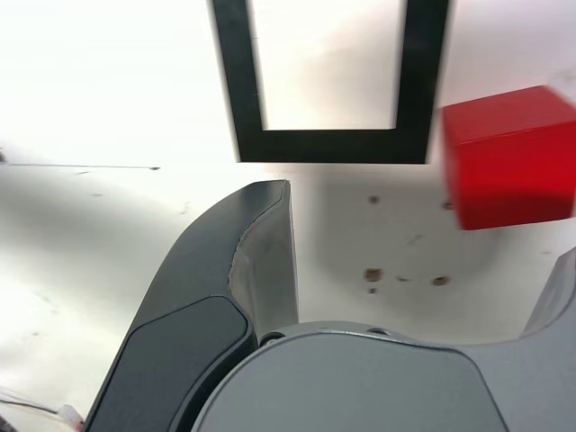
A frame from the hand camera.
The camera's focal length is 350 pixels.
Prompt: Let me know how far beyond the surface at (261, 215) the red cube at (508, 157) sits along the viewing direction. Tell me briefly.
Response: Estimated 2.2 centimetres.

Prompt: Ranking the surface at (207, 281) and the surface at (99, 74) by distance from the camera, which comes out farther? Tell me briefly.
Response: The surface at (99, 74) sits farther back.

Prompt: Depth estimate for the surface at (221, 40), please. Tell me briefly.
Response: Roughly 15.6 centimetres from the viewpoint.

